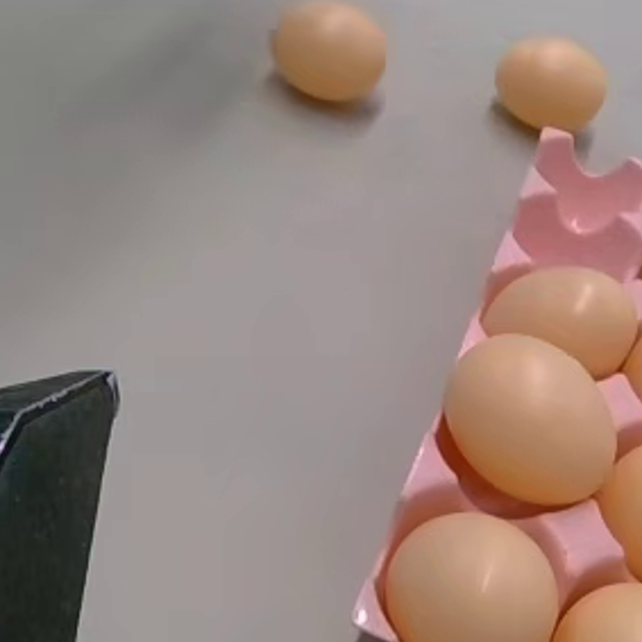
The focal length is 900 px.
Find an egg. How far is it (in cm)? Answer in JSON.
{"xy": [527, 418], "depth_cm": 22.9}
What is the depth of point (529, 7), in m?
0.47
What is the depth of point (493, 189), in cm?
36.4
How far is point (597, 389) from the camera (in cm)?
24.0
